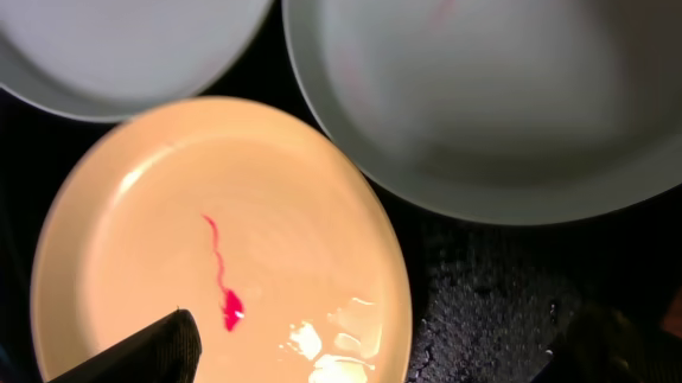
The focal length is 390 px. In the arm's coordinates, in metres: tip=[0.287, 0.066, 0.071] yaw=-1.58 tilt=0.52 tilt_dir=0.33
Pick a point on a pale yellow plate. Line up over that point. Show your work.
Pale yellow plate: pixel (215, 158)
Where the gripper would land: (405, 288)
Offset right in the image ≈ -0.093 m
Offset up in the image ≈ 0.056 m
Image right, in the arm's axes = (cos(yaw), sin(yaw)) = (cos(-1.58), sin(-1.58)) = (-0.009, -1.000)
Image up, in the arm's axes = (-sin(yaw), cos(yaw)) = (1.000, -0.009)
Move = offset right × image right + offset up × image up = -0.093 × (-0.009, -1.000) + 0.056 × (1.000, -0.009) = (0.057, 0.092) m
Goal = tip + move = (0.287, 0.066) + (0.057, 0.092) = (0.344, 0.158) m
Length of the move = √(0.057² + 0.092²) = 0.108 m
Lined up before the move (within 0.02 m)? 0.108 ≥ 0.02, so no
